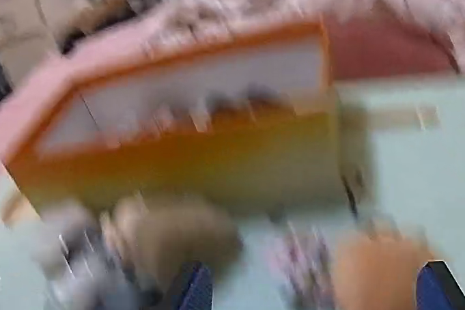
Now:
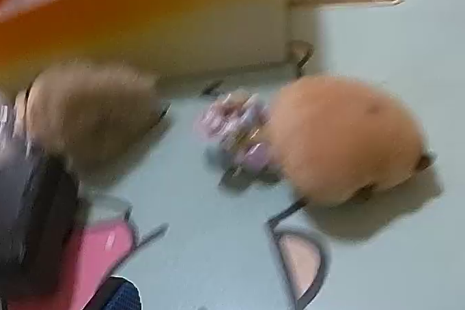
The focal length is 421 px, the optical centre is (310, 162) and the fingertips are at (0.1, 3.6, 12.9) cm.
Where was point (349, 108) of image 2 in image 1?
[394, 266]
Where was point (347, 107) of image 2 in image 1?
[393, 265]
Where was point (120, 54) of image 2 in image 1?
[194, 185]
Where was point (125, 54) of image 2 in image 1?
[199, 185]
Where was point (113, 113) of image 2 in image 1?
[198, 249]
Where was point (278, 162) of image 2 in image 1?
[339, 302]
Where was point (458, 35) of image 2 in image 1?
out of view
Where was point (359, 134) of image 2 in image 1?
[401, 283]
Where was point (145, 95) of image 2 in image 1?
[226, 237]
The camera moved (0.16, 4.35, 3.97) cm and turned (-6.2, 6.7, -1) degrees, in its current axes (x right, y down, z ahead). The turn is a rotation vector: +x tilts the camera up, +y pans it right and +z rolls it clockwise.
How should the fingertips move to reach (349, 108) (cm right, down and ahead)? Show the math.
In image 1: (394, 266)
Lens distortion: small
Without the rotation = (394, 266) rotated by (6.2, -6.7, 1) degrees = (341, 218)
Shift in y = 218 - 108 = 110 px
Pixels from centre = 218 - 162 = 56 px
Depth = (focal length * move down - pixels from centre * move ahead) / shift = (421 * 4.35 - 56 * 3.97) / 110 = (1831.35 - 222.32) / 110 = 1609.03 / 110 = 14.6 cm
Right of the camera = (x - centre x) * depth / focal length = (349 - 310) * 14.6 / 421 = 1.4 cm
Down from the camera = (y - centre y) * depth / focal length = (108 - 162) * 14.6 / 421 = -1.9 cm
From the fingertips = (right, down, depth) - fingertips = (1.4, -1.9, 14.6) - (0.1, 3.6, 12.9) = (1.3, -5.5, 1.7) cm
Would the fingertips close on that exact spot? no
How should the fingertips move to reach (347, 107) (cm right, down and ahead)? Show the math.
In image 1: (393, 265)
Lens distortion: small
Without the rotation = (393, 265) rotated by (6.2, -6.7, 1) degrees = (340, 217)
Shift in y = 217 - 107 = 110 px
Pixels from centre = 217 - 162 = 55 px
Depth = (focal length * move down - pixels from centre * move ahead) / shift = (421 * 4.35 - 55 * 3.97) / 110 = (1831.35 - 218.35) / 110 = 1613 / 110 = 14.7 cm
Right of the camera = (x - centre x) * depth / focal length = (347 - 310) * 14.7 / 421 = 1.3 cm
Down from the camera = (y - centre y) * depth / focal length = (107 - 162) * 14.7 / 421 = -1.9 cm
From the fingertips = (right, down, depth) - fingertips = (1.3, -1.9, 14.7) - (0.1, 3.6, 12.9) = (1.2, -5.5, 1.8) cm
Would the fingertips close on that exact spot? no
